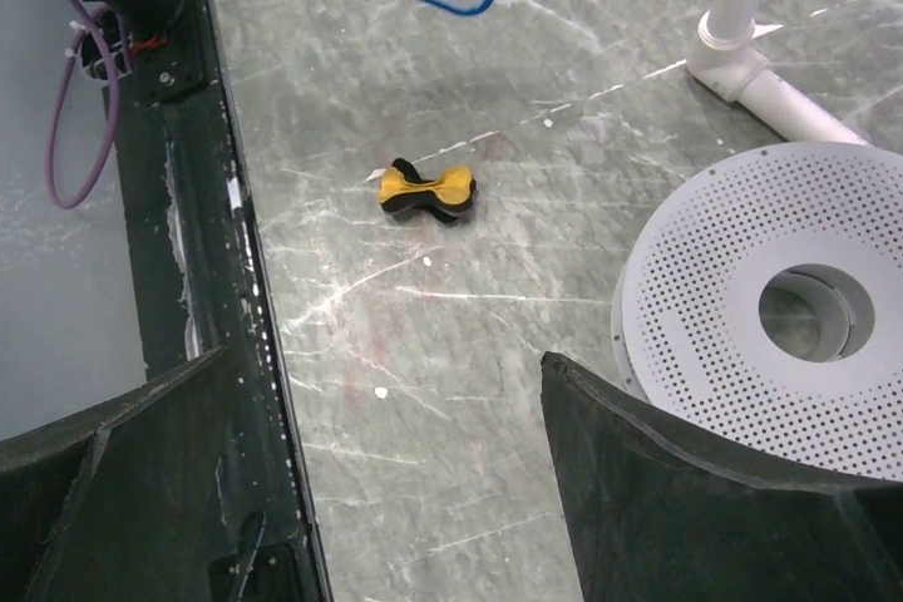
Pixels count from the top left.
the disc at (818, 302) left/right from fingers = 26.5 cm right
